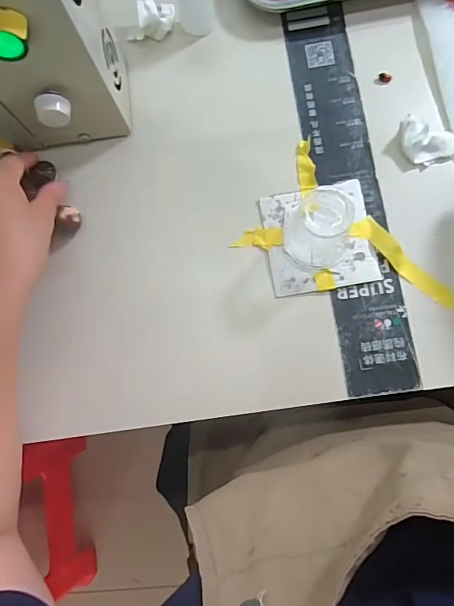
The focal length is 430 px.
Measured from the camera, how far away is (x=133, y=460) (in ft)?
3.85

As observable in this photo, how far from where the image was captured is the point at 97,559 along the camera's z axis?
109.8 cm

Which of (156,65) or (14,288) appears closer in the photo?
(14,288)

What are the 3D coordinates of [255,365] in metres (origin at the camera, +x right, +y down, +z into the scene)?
(0.024, 0.053, 0.372)

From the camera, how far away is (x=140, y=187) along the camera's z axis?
41.2cm

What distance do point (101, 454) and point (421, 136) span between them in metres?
1.07

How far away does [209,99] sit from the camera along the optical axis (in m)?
0.42

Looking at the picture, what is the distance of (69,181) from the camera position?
1.305 feet

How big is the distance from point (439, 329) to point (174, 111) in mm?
316

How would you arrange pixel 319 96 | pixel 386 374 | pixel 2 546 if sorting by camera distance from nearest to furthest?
1. pixel 2 546
2. pixel 386 374
3. pixel 319 96

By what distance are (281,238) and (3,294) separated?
22.6 centimetres

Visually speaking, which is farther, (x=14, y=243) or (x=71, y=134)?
(x=71, y=134)

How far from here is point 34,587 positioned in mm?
308

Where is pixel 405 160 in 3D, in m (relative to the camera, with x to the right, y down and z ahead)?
(0.157, -0.125, 0.378)

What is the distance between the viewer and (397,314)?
0.36 metres

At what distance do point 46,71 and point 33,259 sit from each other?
0.14 meters

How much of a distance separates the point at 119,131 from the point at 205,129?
0.275ft

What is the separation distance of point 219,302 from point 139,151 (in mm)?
171

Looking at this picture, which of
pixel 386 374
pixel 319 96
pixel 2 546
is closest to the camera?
pixel 2 546

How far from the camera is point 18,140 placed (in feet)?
1.30

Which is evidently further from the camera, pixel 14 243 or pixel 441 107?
pixel 441 107

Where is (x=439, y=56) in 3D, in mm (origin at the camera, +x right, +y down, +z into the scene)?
(195, -226, 391)

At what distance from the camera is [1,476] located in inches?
12.43
